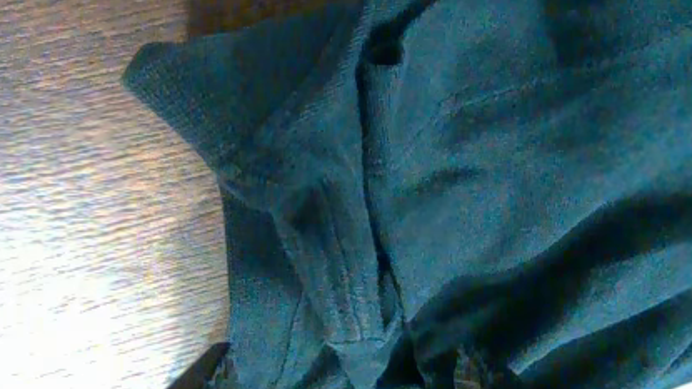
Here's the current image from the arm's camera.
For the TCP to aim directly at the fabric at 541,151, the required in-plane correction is 5.0 cm to the right and 1.6 cm up.
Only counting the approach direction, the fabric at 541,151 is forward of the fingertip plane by 5.9 cm.
